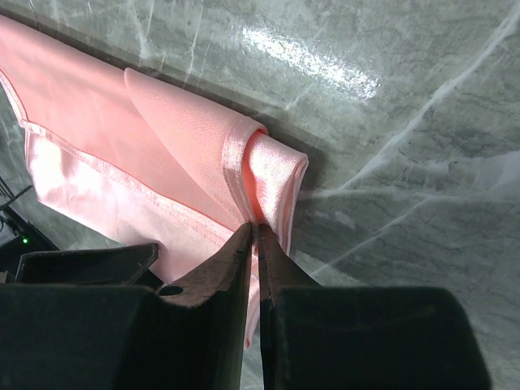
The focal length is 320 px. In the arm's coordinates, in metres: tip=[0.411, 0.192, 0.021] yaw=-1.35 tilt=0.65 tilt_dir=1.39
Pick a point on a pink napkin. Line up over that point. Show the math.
Pink napkin: pixel (134, 156)
Going straight down, the gripper lands at: (254, 232)
Gap right in the picture: about -0.088 m
Gap up in the picture: about 0.011 m
Picture right, in the arm's axes = (cos(yaw), sin(yaw)) = (cos(-1.35), sin(-1.35)) = (0.219, -0.976)
Picture up, in the arm's axes = (-sin(yaw), cos(yaw)) = (0.976, 0.219)
Move = gap right * picture right + gap up * picture up = -0.088 * (0.219, -0.976) + 0.011 * (0.976, 0.219) = (-0.009, 0.088) m
Goal = tip + move = (0.411, 0.192) + (-0.009, 0.088) = (0.402, 0.280) m
Distance to move = sqrt((-0.009)^2 + 0.088^2) = 0.088 m
Lined up before moving (within 0.02 m)? 0.088 >= 0.02, so no
